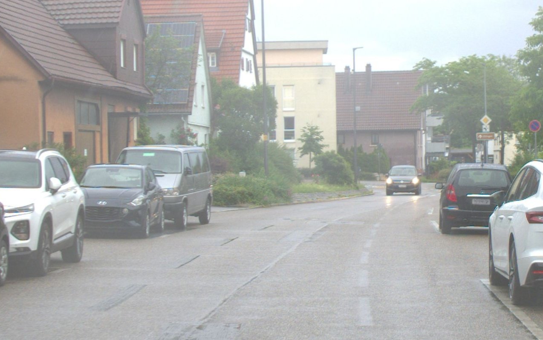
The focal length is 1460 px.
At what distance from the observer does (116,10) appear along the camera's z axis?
53606 millimetres

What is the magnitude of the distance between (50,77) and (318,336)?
1209 inches

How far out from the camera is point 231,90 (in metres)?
77.5

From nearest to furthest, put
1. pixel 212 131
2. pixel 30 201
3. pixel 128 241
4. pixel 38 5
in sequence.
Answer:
1. pixel 30 201
2. pixel 128 241
3. pixel 38 5
4. pixel 212 131

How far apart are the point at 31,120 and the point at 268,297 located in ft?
87.9

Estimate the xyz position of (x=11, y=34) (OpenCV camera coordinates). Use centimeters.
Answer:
(-765, -395, 4306)

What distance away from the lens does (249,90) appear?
75070 millimetres

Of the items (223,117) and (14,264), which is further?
(223,117)

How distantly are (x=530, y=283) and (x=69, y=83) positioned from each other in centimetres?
3069

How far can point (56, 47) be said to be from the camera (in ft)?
152

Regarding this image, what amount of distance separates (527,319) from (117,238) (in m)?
15.3

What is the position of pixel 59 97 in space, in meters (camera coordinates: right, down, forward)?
(-6.33, -2.15, 43.71)

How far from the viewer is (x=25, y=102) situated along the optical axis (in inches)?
1692

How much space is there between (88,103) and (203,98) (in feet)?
70.9

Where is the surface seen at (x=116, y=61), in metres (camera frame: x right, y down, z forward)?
(-5.66, -3.93, 53.40)

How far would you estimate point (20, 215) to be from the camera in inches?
727

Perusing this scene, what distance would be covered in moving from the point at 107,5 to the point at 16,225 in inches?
1434

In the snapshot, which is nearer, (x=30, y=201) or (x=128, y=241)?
(x=30, y=201)

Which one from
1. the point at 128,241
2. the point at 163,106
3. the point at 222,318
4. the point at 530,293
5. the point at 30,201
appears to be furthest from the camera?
the point at 163,106

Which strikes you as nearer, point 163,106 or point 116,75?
point 116,75

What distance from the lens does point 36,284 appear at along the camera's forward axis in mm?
18572

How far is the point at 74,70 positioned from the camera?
1776 inches

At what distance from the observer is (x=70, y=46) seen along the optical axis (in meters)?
48.4
